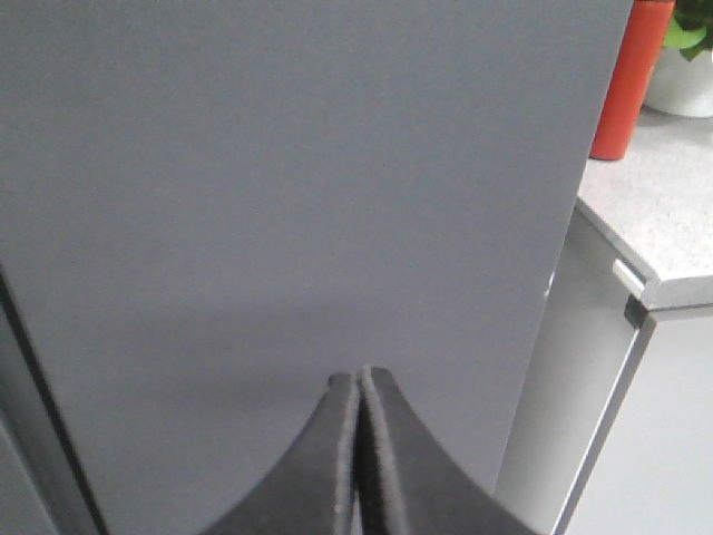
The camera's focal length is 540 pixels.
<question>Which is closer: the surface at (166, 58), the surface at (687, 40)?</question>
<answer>The surface at (166, 58)</answer>
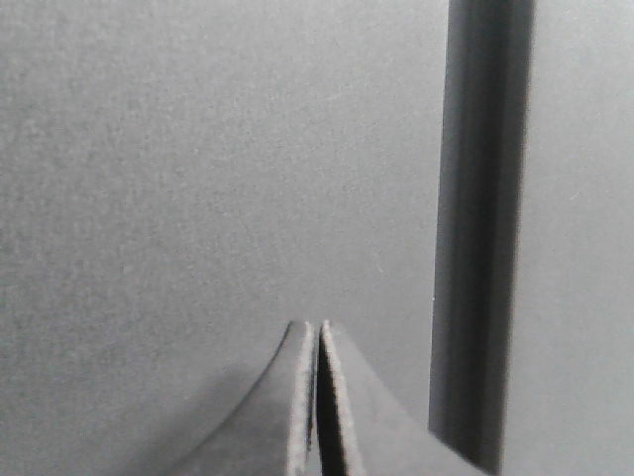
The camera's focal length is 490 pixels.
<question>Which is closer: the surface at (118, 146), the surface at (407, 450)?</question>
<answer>The surface at (407, 450)</answer>
